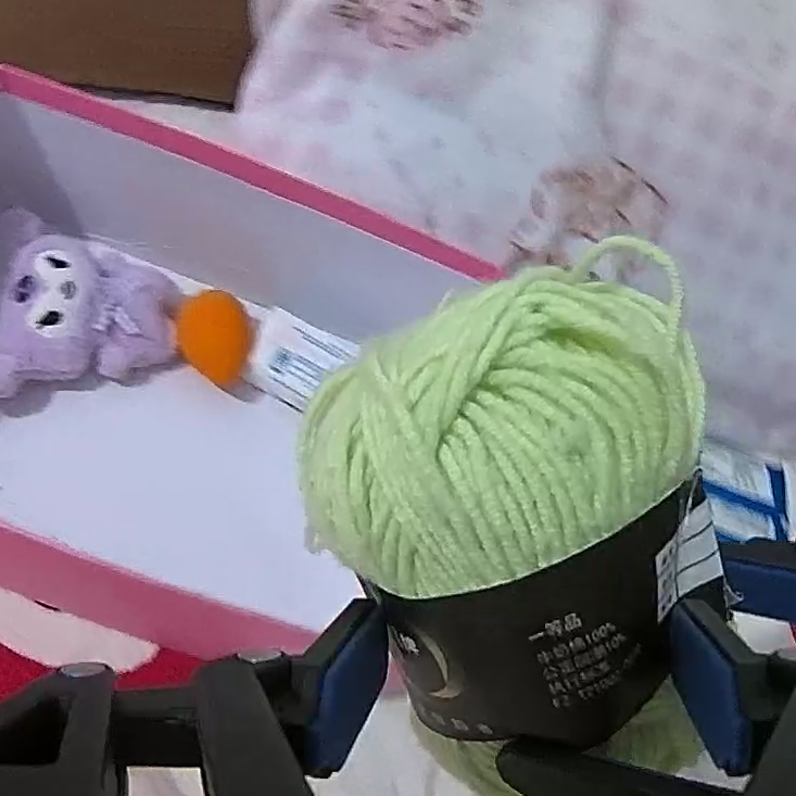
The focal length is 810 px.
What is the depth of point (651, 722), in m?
0.15
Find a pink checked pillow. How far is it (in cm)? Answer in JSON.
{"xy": [707, 86], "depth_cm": 41.7}
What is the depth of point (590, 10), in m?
0.37
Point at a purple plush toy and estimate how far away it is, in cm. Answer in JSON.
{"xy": [66, 325], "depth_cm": 34.6}
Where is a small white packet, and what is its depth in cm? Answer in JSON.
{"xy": [300, 363], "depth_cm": 41.5}
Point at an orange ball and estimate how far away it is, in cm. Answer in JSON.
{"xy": [213, 336], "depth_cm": 38.5}
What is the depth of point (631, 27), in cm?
39.3
